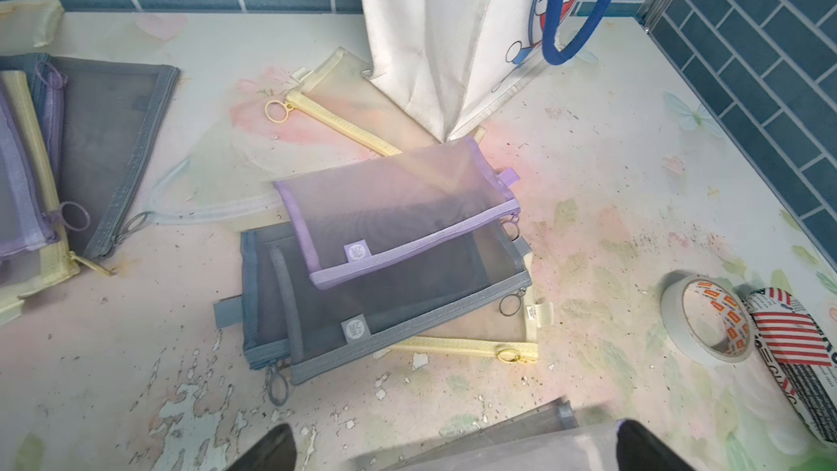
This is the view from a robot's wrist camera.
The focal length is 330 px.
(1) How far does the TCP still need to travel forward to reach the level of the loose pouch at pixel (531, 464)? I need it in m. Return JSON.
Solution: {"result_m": 0.106}
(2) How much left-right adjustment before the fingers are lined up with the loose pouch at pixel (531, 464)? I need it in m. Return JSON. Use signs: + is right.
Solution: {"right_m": 0.064}
